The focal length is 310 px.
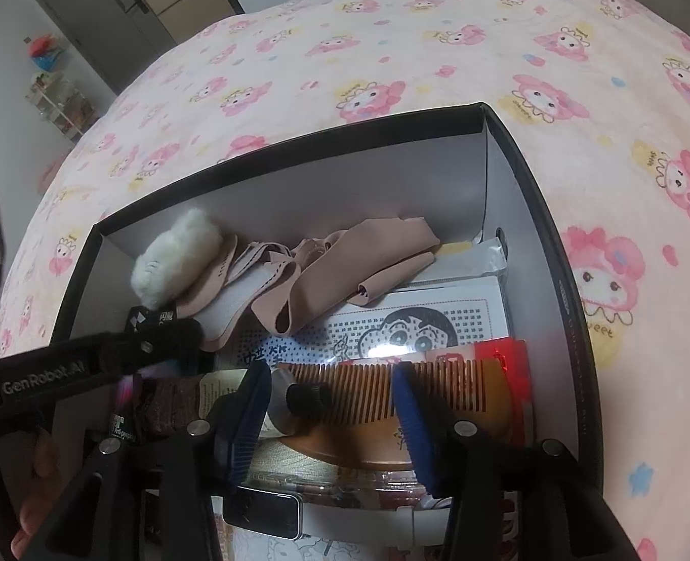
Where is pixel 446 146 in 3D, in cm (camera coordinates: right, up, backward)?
(5.2, 6.9, -14.4)

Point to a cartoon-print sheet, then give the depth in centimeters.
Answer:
(416, 330), 14.9 centimeters

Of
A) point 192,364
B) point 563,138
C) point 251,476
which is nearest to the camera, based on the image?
point 251,476

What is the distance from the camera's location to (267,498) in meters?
0.11

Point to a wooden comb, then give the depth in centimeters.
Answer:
(369, 439), 12.4 centimeters

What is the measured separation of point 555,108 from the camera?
0.21m

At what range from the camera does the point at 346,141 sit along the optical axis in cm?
14.8

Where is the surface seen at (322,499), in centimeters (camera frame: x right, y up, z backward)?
(-0.9, -9.9, -11.6)

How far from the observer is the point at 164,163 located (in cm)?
37.8

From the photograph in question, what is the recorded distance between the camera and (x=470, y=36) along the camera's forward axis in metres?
0.31

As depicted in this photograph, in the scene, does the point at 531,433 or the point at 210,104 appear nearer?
the point at 531,433

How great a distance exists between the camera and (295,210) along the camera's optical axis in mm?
192

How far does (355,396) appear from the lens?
139mm

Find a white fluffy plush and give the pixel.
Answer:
[178,254]

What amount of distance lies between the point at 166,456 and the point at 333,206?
0.16 meters

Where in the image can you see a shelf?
[64,103]

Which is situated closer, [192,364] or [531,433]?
[531,433]

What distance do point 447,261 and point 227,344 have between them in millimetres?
142

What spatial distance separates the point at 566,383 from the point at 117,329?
0.986ft

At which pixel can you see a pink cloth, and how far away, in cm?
(335, 270), 16.1 cm

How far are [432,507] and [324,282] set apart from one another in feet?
0.39

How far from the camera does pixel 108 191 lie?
1.396ft
